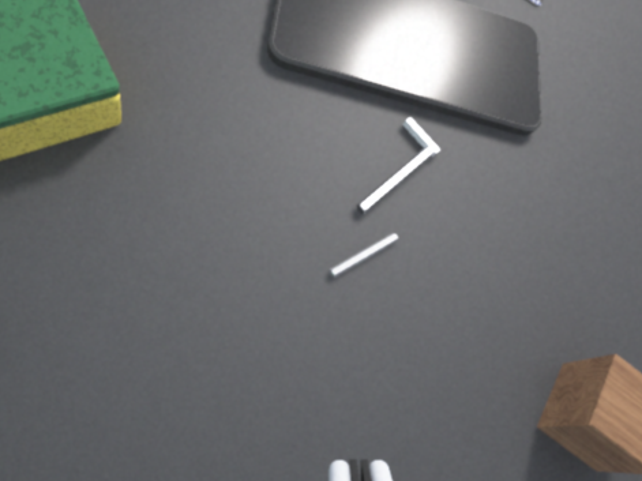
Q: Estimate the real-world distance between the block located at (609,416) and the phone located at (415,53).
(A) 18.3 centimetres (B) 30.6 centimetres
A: (A) 18.3 centimetres
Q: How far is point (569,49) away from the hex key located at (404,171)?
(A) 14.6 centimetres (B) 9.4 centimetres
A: (A) 14.6 centimetres
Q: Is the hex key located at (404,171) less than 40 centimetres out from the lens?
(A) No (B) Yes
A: (B) Yes
